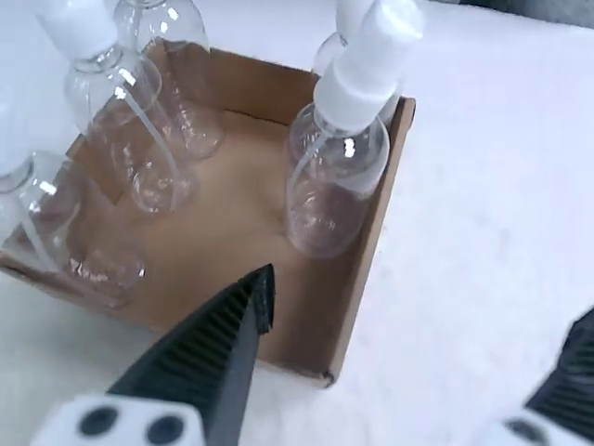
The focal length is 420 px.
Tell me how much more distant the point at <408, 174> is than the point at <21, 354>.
approx. 2.3 in
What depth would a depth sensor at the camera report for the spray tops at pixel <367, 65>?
approx. 5.2 in
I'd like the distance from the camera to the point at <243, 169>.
approx. 10.4 in
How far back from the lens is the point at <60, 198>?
approx. 5.7 in
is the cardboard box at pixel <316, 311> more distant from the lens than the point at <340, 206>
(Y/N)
Y
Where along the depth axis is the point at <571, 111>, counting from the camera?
approx. 12.0 in
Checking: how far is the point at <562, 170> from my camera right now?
approx. 11.1 in
